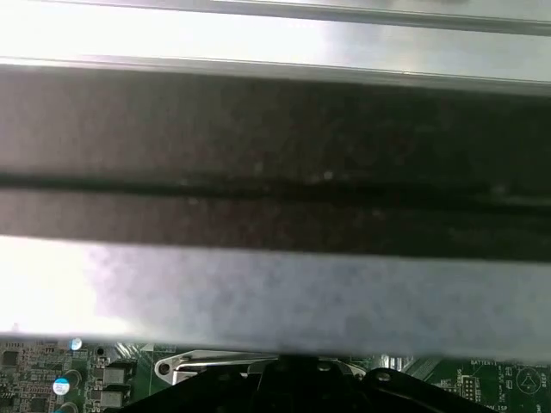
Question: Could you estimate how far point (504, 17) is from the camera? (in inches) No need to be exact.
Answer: Around 8 inches.

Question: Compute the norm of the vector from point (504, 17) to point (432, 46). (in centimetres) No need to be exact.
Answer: Straight line: 5 centimetres.

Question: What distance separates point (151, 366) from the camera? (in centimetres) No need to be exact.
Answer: That's 16 centimetres.

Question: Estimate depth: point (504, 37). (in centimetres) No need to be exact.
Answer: Roughly 21 centimetres from the viewpoint.

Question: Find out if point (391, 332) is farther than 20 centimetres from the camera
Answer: no

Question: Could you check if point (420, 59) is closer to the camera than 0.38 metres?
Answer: yes

